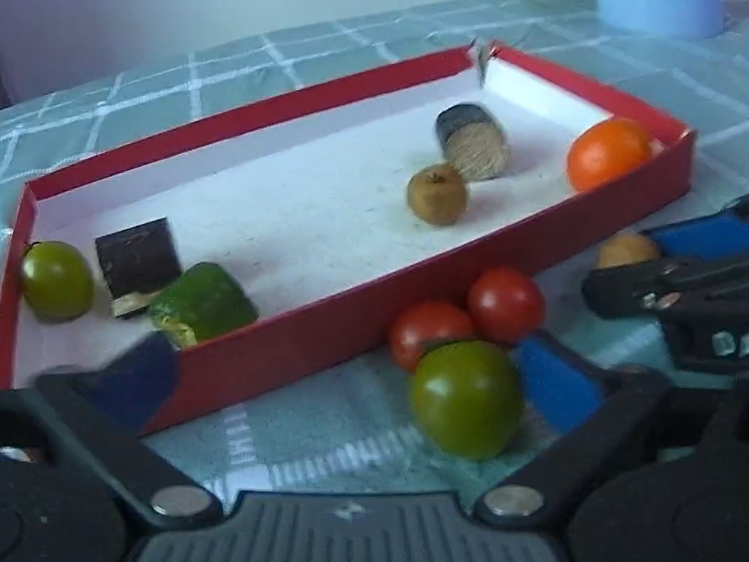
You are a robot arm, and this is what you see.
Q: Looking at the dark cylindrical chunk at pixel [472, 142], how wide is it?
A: around 3.3 cm
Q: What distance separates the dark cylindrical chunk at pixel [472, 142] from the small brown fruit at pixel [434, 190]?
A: around 4.6 cm
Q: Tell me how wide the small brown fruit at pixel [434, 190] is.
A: around 2.7 cm
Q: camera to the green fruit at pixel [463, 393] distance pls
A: around 14.4 cm
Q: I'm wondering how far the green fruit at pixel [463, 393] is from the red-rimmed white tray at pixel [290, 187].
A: around 18.7 cm
